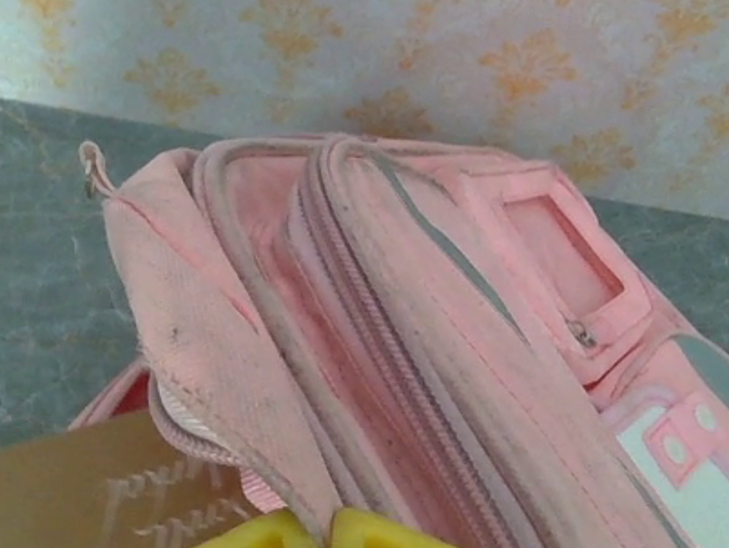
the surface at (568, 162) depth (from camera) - 0.50 meters.
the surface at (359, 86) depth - 0.45 meters.
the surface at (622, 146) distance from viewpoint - 0.48 meters.
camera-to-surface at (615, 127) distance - 0.47 meters.
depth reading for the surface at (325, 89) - 0.45 meters.
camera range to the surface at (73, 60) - 0.43 meters.
